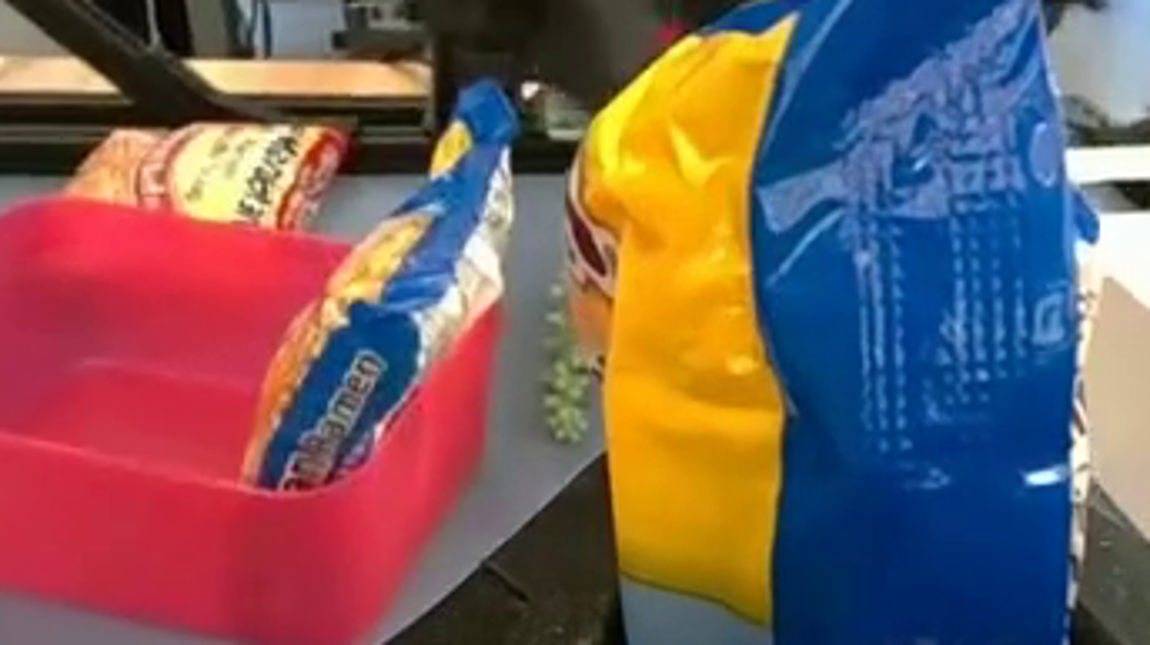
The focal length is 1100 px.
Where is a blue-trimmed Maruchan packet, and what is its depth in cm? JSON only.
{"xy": [416, 279], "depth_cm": 26.1}
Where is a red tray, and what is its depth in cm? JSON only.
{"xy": [81, 459], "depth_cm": 27.2}
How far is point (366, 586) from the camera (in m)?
0.299
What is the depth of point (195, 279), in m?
0.385
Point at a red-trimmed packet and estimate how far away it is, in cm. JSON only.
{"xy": [208, 172], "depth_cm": 46.5}
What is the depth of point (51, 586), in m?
0.305
